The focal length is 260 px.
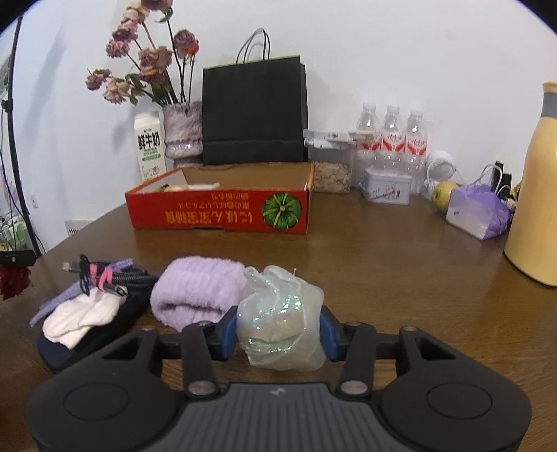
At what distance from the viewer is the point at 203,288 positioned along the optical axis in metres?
0.207

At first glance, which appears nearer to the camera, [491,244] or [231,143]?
[491,244]

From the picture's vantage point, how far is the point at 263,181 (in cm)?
58.6

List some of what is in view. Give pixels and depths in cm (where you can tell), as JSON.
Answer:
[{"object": "crumpled iridescent translucent wrap", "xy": [280, 320], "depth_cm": 12.2}, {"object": "tin", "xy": [386, 188], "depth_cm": 51.9}, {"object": "coiled black cable", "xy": [118, 278]}, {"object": "purple bag", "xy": [477, 212], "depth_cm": 36.7}, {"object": "yellow flask", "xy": [538, 195]}]

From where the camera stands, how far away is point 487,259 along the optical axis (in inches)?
12.29

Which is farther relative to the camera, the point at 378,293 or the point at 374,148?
the point at 374,148

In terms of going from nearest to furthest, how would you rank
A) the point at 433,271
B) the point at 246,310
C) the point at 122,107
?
1. the point at 246,310
2. the point at 433,271
3. the point at 122,107

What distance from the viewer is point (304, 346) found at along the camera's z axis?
121mm

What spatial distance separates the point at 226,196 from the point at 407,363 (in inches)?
13.92

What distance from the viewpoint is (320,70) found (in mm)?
541

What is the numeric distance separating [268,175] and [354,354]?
546 mm

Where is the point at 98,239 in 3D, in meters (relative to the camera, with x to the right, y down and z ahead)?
(-0.349, -0.022, 0.409)

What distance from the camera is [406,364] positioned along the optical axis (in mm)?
67

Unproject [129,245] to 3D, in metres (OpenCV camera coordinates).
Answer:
(-0.249, -0.008, 0.377)

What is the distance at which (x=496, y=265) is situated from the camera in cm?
29.5

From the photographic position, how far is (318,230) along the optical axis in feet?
1.337

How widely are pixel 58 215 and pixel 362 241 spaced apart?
1.475 meters

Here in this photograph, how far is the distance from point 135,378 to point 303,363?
0.300 feet
